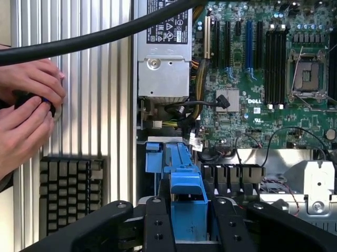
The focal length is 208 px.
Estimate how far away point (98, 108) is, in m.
0.42
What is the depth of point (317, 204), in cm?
33.0
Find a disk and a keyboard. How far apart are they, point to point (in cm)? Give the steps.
Disk: at (184, 183), depth ≈ 11.9 cm
Keyboard: at (71, 183), depth ≈ 39.4 cm
Offset in the image plane ≈ 20.9 cm
Depth offset = 39.4 - 11.9 = 27.5 cm
Straight-line distance = √(offset in the image plane² + depth offset²) = √(20.9² + 27.5²) = 34.5 cm
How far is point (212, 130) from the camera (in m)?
0.41
